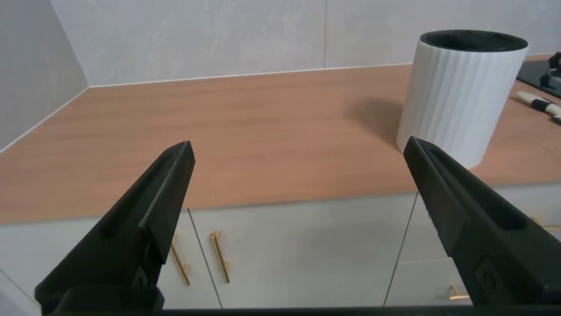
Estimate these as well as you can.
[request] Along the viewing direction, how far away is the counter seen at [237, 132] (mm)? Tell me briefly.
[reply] 632 mm from the camera.
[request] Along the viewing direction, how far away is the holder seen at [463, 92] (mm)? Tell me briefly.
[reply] It's about 419 mm away.
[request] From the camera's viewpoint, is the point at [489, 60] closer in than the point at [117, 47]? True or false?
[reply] True
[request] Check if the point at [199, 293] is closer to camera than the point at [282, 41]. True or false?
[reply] True
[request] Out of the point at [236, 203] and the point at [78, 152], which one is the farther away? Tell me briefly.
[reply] The point at [78, 152], by depth.
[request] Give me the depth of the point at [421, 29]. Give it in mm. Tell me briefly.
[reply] 915 mm, roughly.
